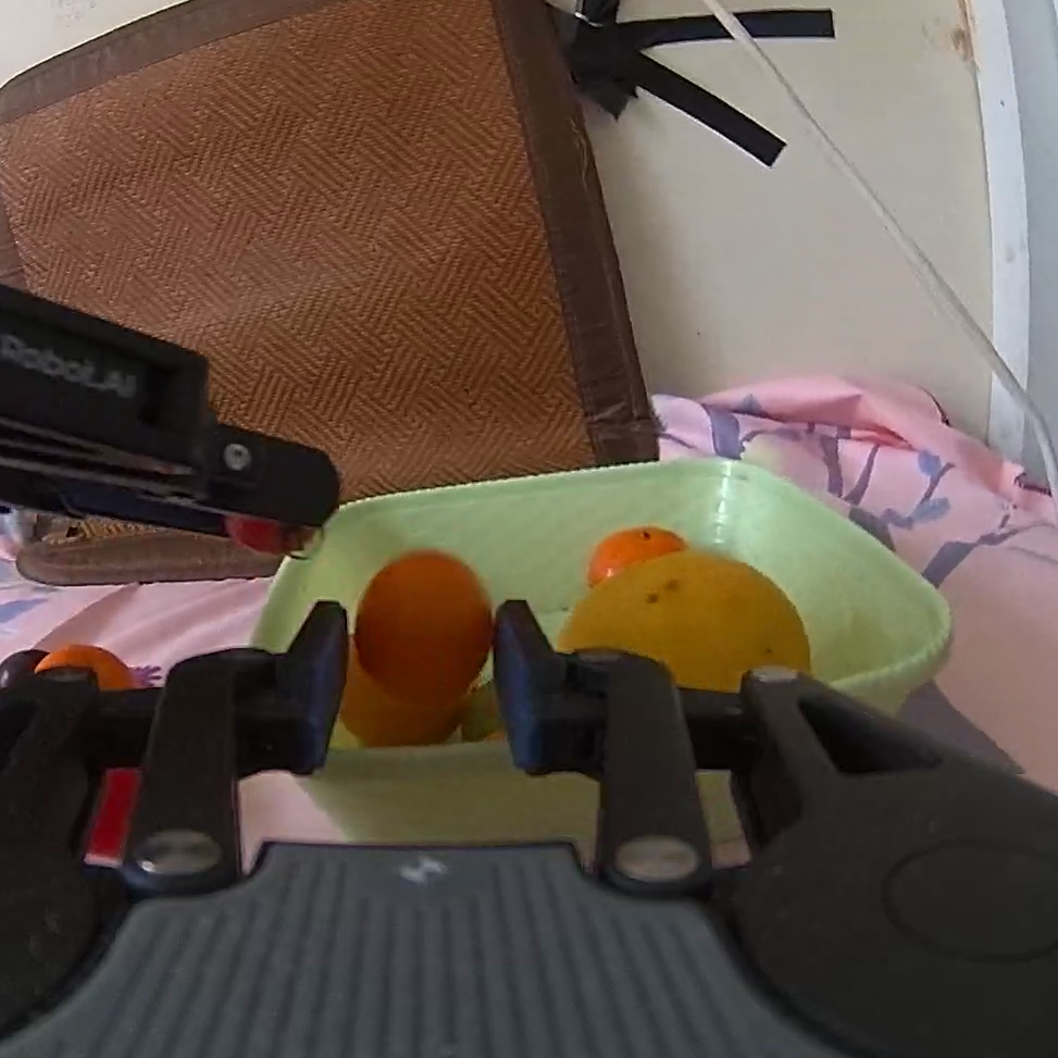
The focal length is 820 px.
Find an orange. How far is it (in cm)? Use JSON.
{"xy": [425, 625], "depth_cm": 13.5}
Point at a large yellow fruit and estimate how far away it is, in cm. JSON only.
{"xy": [709, 615], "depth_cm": 16.5}
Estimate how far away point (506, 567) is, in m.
0.305
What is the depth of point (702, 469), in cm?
29.8
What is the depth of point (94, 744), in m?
0.081
